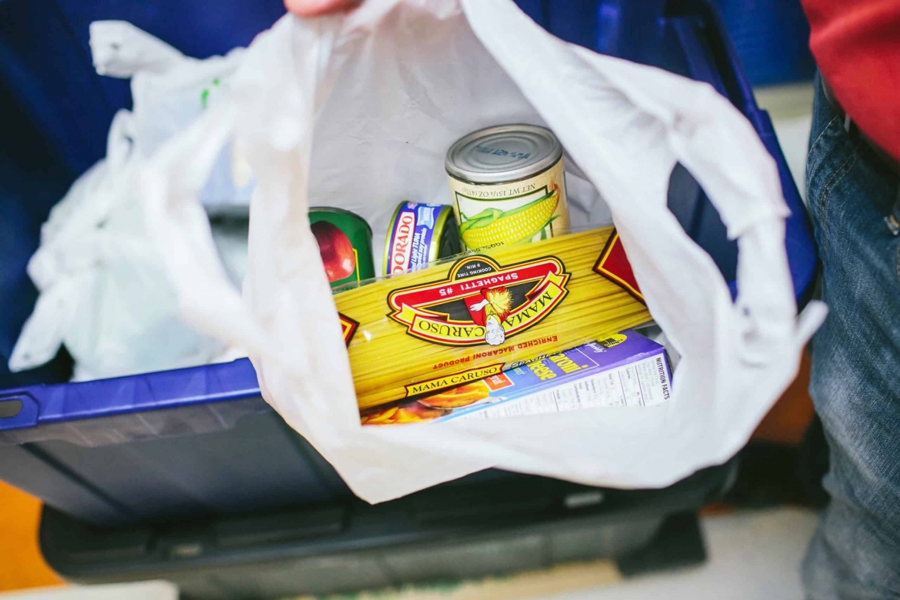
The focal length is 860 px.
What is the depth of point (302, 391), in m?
0.416
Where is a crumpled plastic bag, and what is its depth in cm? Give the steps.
Pixel: (115, 232)
Edges: (93, 378), (168, 46)
Size in the image = sqrt((168 - 93)^2 + (378 - 46)^2) = 340 px
Actual size: about 24.3 cm
Distance = focal length * actual size / size in the image = 860 * 24.3 / 340 = 61.5 cm
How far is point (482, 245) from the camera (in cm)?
52.4
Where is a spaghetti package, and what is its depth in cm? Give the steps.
Pixel: (481, 317)
Edges: (348, 351), (615, 285)
Size in the image = sqrt((615 - 348)^2 + (351 - 285)^2) = 275 px
Actual size: about 16.3 cm
Distance = focal length * actual size / size in the image = 860 * 16.3 / 275 = 51.0 cm
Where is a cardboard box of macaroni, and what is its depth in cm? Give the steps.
Pixel: (555, 384)
Edges: (364, 419), (666, 362)
Size in the image = sqrt((666 - 364)^2 + (419 - 362)^2) = 307 px
Actual size: about 17.5 cm
Distance = focal length * actual size / size in the image = 860 * 17.5 / 307 = 49.0 cm
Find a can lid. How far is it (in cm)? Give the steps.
Pixel: (503, 154)
Edges: (445, 163), (560, 145)
Size in the image = sqrt((560 - 445)^2 + (163 - 145)^2) = 116 px
Actual size: about 7.1 cm
Distance = focal length * actual size / size in the image = 860 * 7.1 / 116 = 52.6 cm
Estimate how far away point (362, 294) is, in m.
0.509
